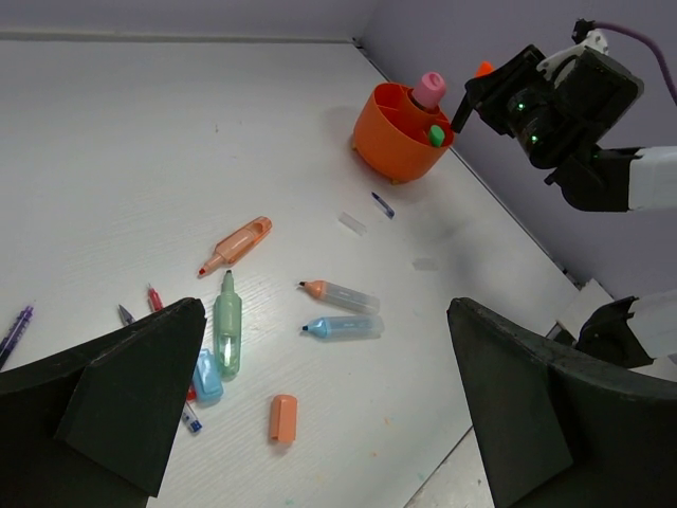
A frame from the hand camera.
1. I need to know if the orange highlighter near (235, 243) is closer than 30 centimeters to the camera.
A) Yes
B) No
B
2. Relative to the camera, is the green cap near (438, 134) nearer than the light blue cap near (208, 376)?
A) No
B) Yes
A
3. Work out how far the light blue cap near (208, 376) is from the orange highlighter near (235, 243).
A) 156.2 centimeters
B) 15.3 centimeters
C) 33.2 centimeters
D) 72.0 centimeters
B
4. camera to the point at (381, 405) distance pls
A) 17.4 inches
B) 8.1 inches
A
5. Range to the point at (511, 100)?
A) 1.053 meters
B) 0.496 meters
B
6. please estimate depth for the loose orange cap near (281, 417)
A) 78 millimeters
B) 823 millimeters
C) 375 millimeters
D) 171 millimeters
C
